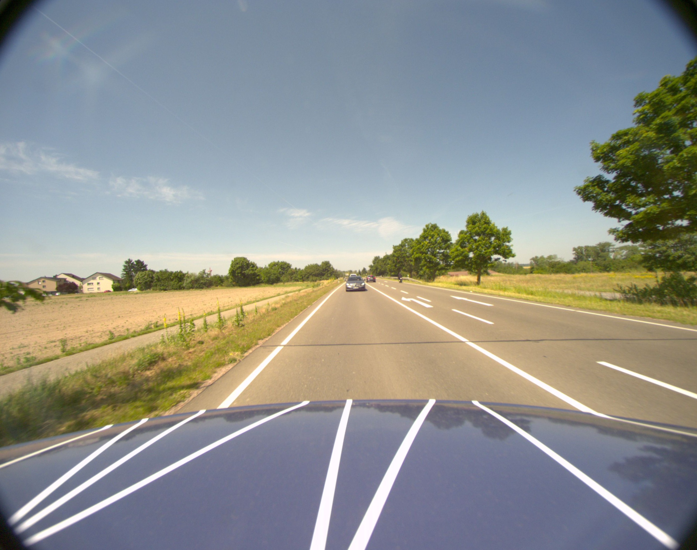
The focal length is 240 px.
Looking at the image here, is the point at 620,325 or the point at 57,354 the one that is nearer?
the point at 620,325

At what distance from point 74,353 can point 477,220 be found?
28785 millimetres

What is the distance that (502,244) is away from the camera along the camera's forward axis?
21919 mm

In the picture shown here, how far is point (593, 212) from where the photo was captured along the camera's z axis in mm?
11299

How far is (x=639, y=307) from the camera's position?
948 cm

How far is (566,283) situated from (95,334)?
40177mm

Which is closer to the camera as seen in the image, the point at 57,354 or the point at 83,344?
the point at 57,354

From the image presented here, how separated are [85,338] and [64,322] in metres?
10.7

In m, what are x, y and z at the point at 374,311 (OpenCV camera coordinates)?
(1.07, 1.50, 10.69)

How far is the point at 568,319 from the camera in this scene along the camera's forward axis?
7882 millimetres

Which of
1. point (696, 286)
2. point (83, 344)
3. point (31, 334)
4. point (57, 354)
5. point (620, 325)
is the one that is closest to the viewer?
point (620, 325)

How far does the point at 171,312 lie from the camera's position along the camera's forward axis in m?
23.6

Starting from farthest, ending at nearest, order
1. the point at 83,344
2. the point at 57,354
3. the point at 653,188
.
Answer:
the point at 83,344, the point at 57,354, the point at 653,188

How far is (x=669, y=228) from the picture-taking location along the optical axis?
30.7 feet

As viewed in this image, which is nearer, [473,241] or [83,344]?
[83,344]

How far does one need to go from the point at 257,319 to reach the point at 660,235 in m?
15.8

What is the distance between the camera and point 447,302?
13.1 meters

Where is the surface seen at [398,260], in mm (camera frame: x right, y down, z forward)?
(11178, -3936, 56419)

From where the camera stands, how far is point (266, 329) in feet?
26.1

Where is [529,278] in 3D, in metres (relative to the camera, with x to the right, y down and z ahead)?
(28.00, 0.13, 38.27)

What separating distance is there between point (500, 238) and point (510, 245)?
3.46ft

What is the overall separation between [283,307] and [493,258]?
1961 centimetres

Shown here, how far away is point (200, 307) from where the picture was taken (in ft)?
88.5
